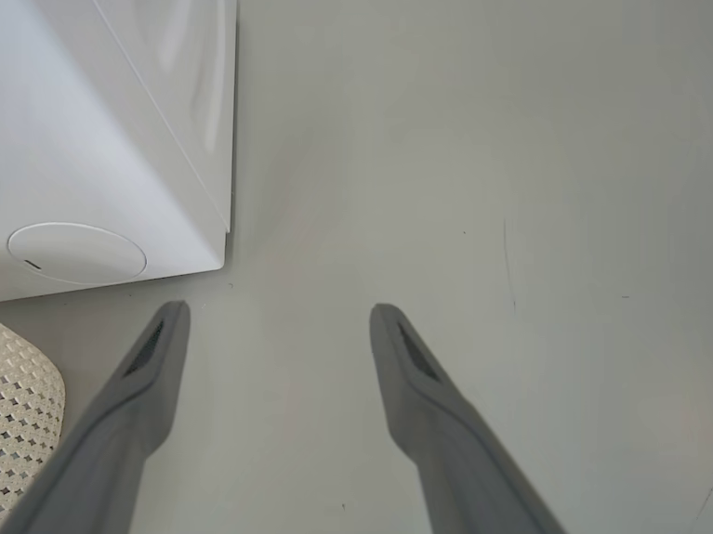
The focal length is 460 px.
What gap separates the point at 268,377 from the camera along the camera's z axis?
355 mm

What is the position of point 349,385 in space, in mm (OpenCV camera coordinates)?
(-6, 87, 348)

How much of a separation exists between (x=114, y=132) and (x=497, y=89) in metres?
0.365

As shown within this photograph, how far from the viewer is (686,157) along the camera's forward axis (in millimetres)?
404

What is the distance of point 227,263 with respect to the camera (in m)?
0.405

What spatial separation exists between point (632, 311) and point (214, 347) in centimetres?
30.7

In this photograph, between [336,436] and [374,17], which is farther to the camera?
[374,17]

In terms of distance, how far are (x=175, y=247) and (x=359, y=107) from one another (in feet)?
0.802

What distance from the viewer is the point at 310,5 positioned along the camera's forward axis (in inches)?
21.89

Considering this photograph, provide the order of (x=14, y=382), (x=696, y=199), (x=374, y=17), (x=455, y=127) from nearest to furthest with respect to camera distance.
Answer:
(x=14, y=382) < (x=696, y=199) < (x=455, y=127) < (x=374, y=17)

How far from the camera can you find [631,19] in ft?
1.573

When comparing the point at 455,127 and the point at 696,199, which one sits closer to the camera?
the point at 696,199

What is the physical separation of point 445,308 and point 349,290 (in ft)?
0.244

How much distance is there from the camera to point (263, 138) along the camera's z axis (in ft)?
1.535

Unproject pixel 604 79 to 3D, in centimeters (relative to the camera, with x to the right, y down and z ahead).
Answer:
(22.3, -17.1, 44.9)

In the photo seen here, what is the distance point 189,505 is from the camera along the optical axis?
0.320m

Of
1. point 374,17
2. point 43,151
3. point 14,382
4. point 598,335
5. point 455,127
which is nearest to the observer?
point 43,151

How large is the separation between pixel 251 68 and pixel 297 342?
342mm

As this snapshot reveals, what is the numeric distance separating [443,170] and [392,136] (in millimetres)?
62

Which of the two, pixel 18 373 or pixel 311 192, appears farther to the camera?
pixel 311 192

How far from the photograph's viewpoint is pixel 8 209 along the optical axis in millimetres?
270

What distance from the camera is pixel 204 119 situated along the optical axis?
0.371 meters

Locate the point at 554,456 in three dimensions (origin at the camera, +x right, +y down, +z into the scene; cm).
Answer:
(12.1, 11.8, 31.8)
